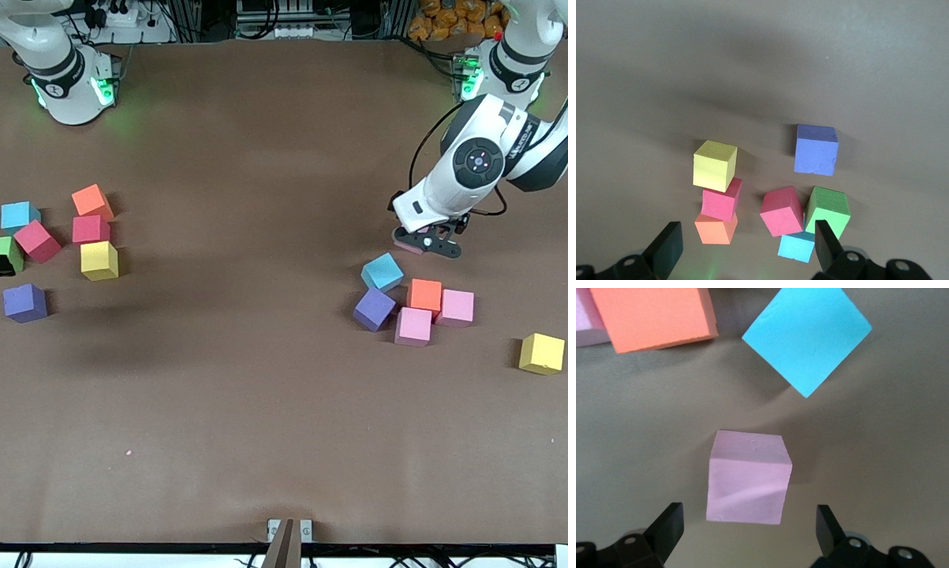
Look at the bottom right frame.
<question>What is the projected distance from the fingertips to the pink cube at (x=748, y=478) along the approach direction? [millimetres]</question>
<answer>About 13 mm.</answer>
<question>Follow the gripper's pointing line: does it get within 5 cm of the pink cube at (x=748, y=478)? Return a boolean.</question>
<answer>True</answer>
